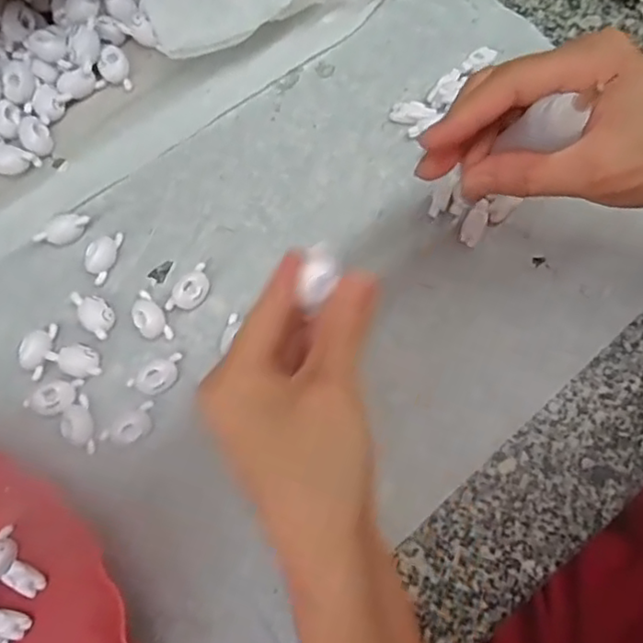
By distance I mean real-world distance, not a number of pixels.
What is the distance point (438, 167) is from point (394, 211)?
4.15 inches

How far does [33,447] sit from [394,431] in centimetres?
20.5

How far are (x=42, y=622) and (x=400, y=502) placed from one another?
205 millimetres

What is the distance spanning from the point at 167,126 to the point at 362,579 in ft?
1.01

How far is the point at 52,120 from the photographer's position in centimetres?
38.1

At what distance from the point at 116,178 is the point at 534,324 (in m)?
0.28

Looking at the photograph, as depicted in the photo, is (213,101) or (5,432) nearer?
(5,432)

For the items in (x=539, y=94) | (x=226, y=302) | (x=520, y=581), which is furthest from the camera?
(x=226, y=302)

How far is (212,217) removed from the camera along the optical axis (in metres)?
0.38

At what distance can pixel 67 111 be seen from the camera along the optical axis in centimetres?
38.8

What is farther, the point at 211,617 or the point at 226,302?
the point at 226,302

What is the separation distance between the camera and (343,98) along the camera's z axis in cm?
40.2

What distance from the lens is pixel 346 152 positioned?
0.39 metres

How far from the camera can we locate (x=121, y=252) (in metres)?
0.38

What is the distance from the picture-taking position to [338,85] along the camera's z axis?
405 millimetres

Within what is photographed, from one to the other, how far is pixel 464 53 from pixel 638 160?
0.19 m

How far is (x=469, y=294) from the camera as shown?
1.189 feet

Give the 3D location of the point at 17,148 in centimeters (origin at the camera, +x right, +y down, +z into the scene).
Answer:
(-18.7, -10.6, 37.1)

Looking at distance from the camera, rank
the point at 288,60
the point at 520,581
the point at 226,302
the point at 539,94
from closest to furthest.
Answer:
1. the point at 539,94
2. the point at 520,581
3. the point at 226,302
4. the point at 288,60

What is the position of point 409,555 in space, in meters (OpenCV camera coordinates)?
(0.048, 0.127, 0.330)

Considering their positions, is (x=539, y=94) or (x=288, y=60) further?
(x=288, y=60)

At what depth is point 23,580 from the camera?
326 millimetres

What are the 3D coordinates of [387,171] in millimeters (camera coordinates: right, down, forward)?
(42, -96, 387)
